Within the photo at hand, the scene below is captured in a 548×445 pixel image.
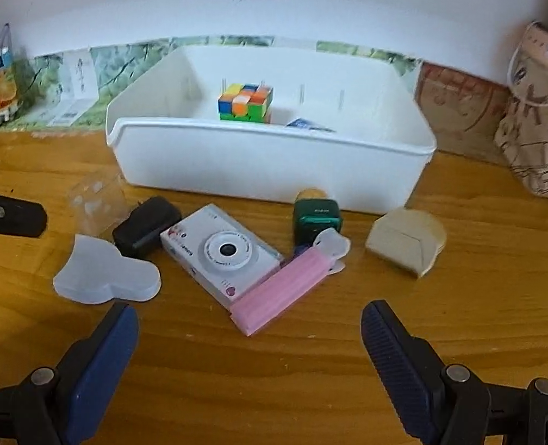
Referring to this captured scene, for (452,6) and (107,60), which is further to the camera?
(107,60)

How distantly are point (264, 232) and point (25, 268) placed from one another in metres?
0.23

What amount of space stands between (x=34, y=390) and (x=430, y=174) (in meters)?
0.42

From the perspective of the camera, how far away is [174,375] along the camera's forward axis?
0.650 feet

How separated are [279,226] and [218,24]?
0.31 meters

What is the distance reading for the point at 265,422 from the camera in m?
0.18

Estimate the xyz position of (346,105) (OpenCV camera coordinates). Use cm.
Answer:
(10.9, -17.2, 47.1)

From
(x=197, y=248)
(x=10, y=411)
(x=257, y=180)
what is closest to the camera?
(x=10, y=411)

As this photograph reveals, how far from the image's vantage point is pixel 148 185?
12.84 inches

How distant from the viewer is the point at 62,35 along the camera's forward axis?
16.46 inches

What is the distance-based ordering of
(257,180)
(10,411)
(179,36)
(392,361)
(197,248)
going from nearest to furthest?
1. (10,411)
2. (392,361)
3. (197,248)
4. (257,180)
5. (179,36)

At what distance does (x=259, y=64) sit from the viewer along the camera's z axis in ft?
1.46

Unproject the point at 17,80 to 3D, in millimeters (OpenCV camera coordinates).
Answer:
(-481, -268, 455)

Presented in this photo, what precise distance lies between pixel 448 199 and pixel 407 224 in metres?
0.13

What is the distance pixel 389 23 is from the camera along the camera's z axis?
1.254 feet

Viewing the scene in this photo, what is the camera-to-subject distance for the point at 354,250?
11.26 inches

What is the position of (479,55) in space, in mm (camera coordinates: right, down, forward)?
(309, -242, 385)

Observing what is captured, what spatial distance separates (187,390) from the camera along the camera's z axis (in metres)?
0.19

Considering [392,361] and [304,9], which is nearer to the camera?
[392,361]

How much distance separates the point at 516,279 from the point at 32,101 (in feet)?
2.66

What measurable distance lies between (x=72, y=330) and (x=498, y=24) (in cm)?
62.2

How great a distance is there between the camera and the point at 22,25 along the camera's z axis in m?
0.40

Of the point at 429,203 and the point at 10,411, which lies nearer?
the point at 10,411
